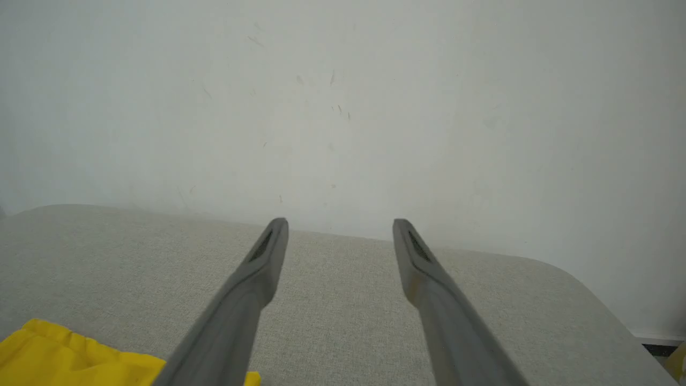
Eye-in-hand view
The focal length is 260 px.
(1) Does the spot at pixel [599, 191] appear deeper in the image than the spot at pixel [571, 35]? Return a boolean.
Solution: True
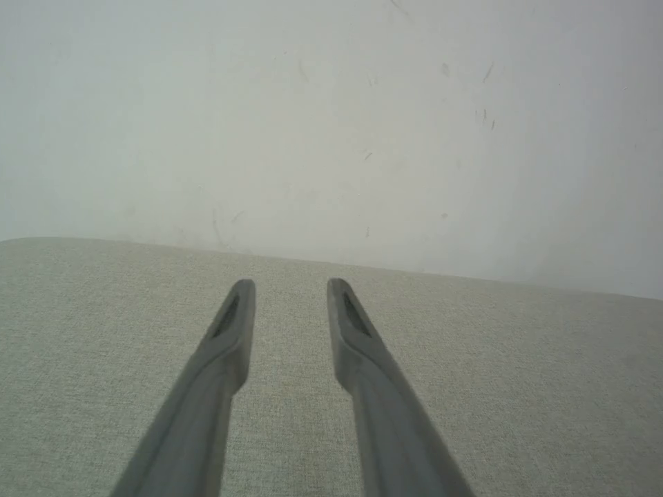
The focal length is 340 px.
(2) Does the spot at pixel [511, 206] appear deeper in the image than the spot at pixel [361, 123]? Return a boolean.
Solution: True
